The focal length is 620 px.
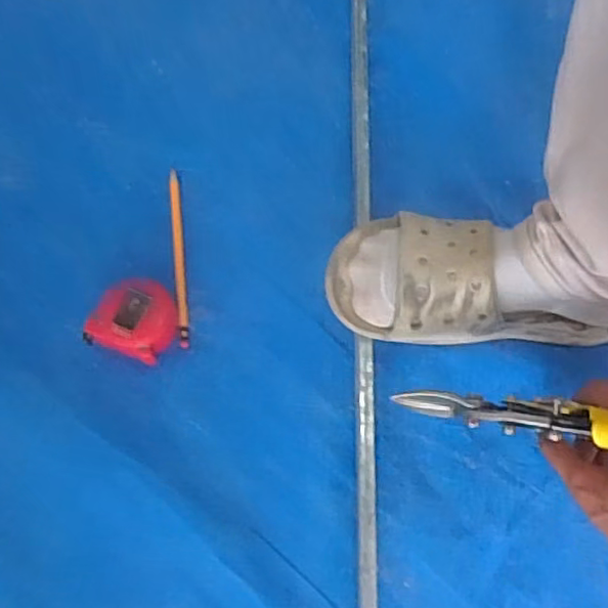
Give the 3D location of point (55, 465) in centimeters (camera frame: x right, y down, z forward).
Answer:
(-19.6, 12.7, 48.9)

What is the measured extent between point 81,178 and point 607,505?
20.08 inches

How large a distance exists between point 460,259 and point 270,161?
221 millimetres

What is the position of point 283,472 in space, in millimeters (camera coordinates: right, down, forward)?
(-17, 134, 492)

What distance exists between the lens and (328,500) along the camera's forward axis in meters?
0.486

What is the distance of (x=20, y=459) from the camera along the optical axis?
49.1 centimetres

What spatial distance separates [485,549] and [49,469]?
1.135ft

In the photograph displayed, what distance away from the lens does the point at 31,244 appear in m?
0.553

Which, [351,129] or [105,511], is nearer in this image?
[105,511]

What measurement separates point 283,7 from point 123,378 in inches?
17.43

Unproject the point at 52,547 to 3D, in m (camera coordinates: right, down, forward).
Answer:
(-0.191, 0.184, 0.470)

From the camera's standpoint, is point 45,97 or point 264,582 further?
point 45,97

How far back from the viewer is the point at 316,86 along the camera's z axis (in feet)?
2.097

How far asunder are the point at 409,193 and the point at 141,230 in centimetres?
25.2

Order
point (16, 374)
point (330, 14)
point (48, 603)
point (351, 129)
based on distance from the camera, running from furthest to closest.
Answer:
point (330, 14) → point (351, 129) → point (16, 374) → point (48, 603)

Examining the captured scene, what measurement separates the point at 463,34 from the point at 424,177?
19.3cm

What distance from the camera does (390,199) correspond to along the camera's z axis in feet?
1.912

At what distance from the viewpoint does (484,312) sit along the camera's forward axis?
478 mm

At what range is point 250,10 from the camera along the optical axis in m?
0.681

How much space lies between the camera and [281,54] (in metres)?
0.656

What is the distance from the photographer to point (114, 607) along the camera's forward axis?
45.7 centimetres

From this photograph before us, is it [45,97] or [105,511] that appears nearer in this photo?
[105,511]

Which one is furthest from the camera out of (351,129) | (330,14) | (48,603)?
(330,14)
